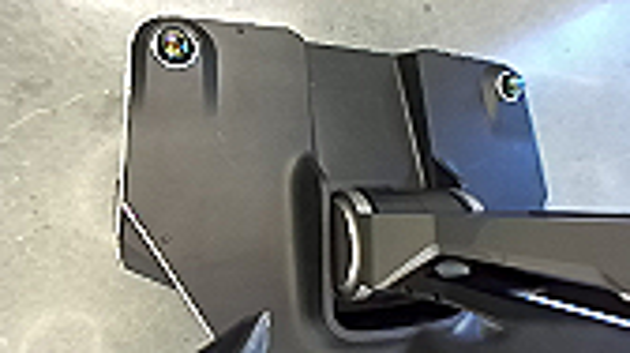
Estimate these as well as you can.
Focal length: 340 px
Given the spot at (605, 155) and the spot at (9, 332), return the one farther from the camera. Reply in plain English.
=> The spot at (605, 155), by depth.
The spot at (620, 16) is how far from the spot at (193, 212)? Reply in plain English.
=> Approximately 63.2 inches.
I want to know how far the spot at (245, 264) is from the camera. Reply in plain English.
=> The depth is 15.6 inches.
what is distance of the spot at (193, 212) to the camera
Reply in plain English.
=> Depth: 15.6 inches.
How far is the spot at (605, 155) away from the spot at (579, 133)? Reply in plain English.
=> That's roughly 5.3 inches.
